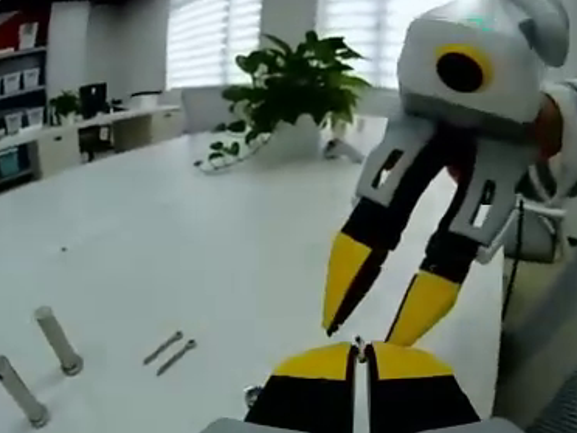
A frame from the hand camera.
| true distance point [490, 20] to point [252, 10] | 342 cm. |
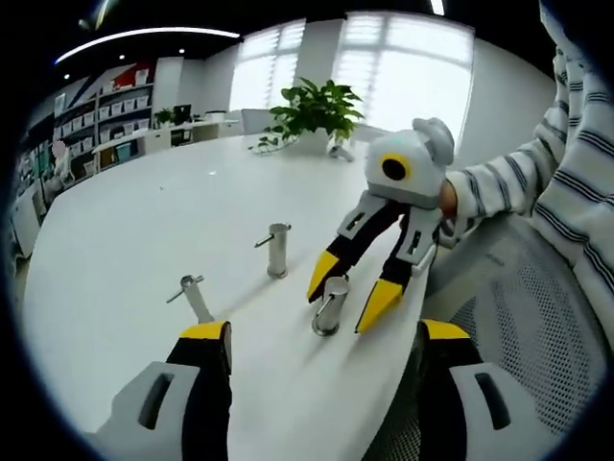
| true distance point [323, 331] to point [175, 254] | 22 cm. |
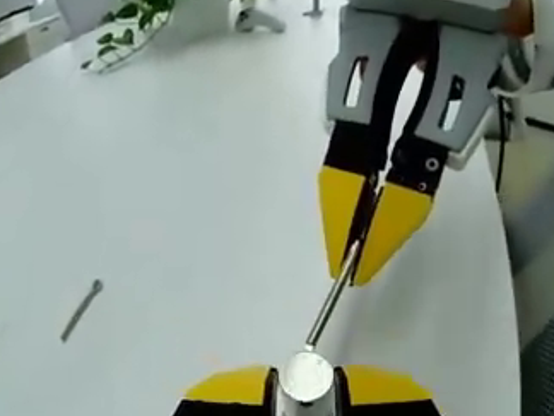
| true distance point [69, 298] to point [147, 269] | 6 cm. |
